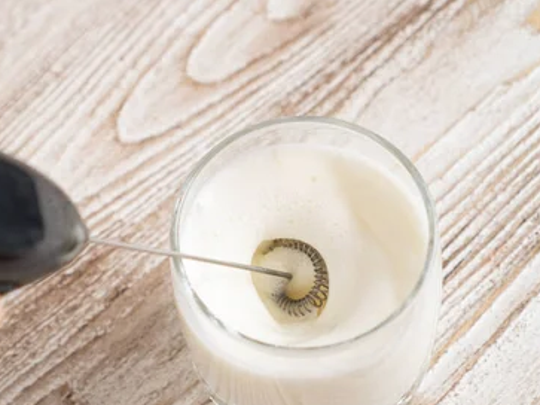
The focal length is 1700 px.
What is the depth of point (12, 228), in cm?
41.5
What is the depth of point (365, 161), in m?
0.492
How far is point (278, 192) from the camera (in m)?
0.504
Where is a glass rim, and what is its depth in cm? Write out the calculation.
Location: (305, 119)
Endpoints: (171, 221), (436, 227)
Size in the image = √((436 - 171)² + (227 - 221)²) = 265 px
True size ≈ 7.7 cm
Distance from the camera = focal length · true size / size in the image = 1700 · 7.7 / 265 = 49.4 cm
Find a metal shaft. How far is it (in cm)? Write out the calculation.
Location: (189, 256)
Endpoints: (91, 240), (290, 276)
Size in the image = √((290 - 91)² + (276 - 240)²) = 202 px
True size ≈ 5.7 cm
Distance from the camera = focal length · true size / size in the image = 1700 · 5.7 / 202 = 48.0 cm
